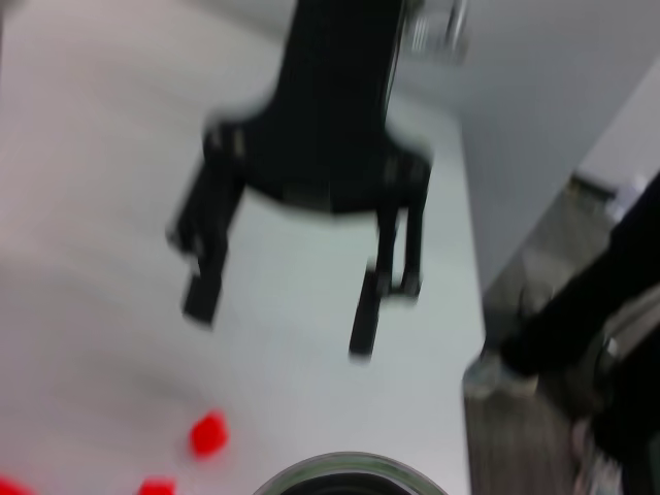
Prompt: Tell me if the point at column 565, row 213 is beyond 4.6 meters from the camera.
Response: No.

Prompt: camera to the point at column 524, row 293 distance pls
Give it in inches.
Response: 74.6 inches.

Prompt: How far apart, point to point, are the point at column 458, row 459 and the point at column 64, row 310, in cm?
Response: 26.6 centimeters.

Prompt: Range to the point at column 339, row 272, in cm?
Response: 51.3 centimeters.

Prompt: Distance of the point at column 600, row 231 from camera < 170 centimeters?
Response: No.

